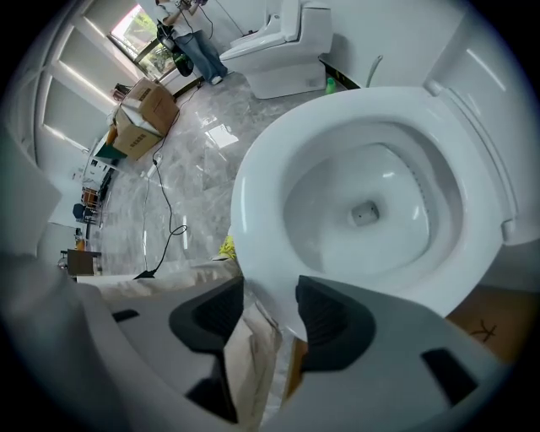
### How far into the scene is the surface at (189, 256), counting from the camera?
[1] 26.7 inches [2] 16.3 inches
[1]

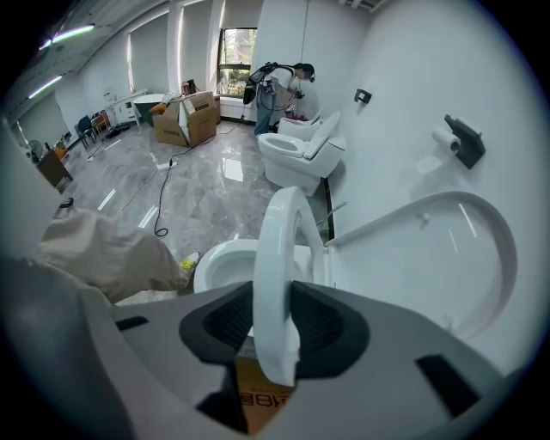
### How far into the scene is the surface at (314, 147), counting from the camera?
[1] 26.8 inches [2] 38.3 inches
[2]

